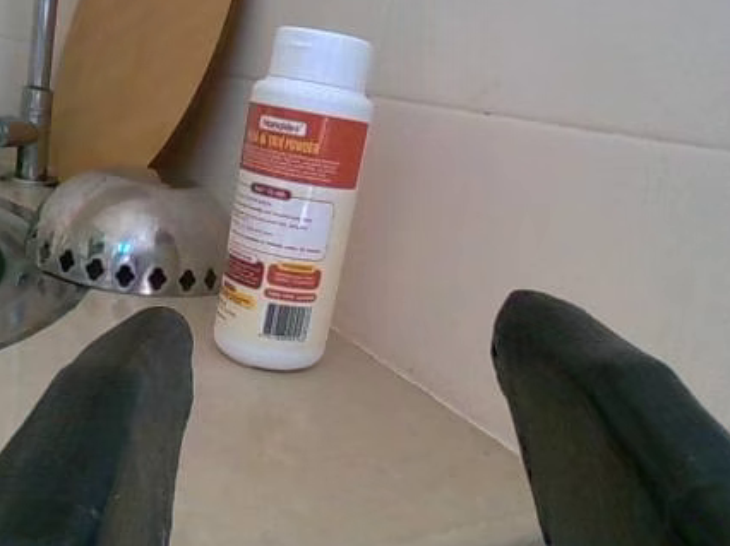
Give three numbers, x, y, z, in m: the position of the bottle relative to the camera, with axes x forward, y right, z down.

(0.270, 0.008, -0.062)

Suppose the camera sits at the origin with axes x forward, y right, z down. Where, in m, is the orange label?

(0.272, 0.006, -0.049)

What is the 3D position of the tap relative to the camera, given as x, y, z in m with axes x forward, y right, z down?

(0.568, -0.216, -0.117)

